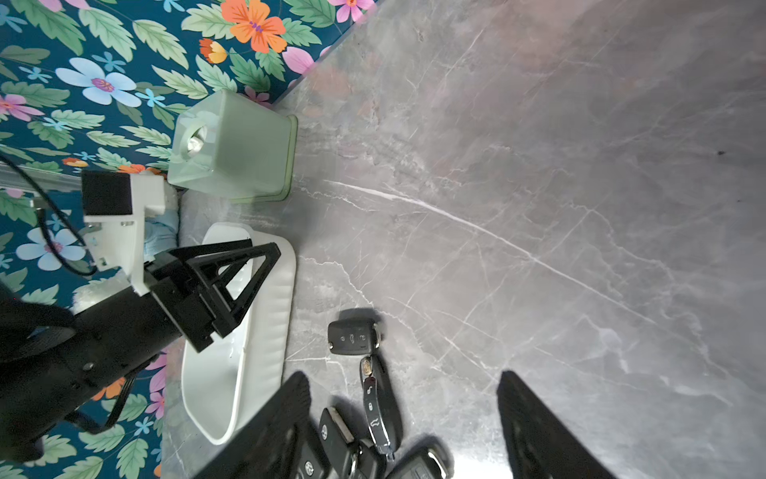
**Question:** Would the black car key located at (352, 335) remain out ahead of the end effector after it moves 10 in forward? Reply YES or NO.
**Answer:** NO

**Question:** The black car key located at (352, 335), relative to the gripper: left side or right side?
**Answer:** left

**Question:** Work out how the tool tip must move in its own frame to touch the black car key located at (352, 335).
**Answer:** left by 1.8 in, down by 4.9 in, forward by 5.6 in

